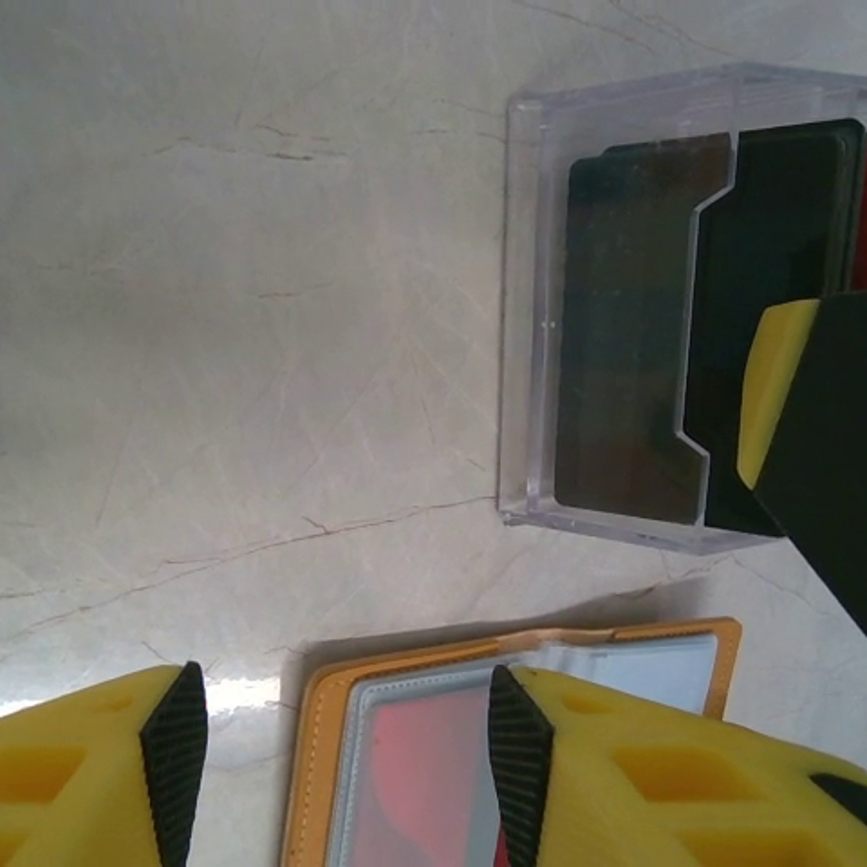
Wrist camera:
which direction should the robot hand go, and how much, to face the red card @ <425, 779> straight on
Just 20 millimetres to the right and 81 millimetres down.
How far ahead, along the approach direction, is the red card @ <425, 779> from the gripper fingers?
Still 52 millimetres.
